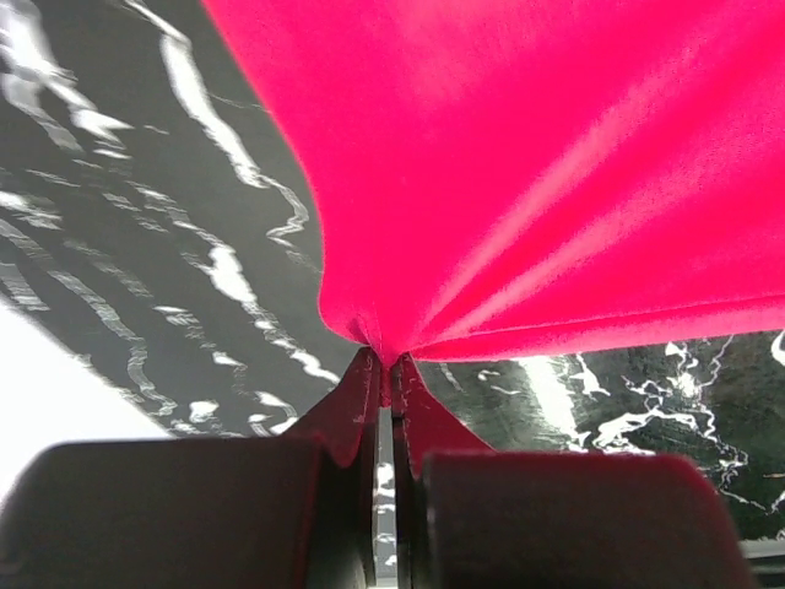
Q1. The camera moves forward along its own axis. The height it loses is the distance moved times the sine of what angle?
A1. 49°

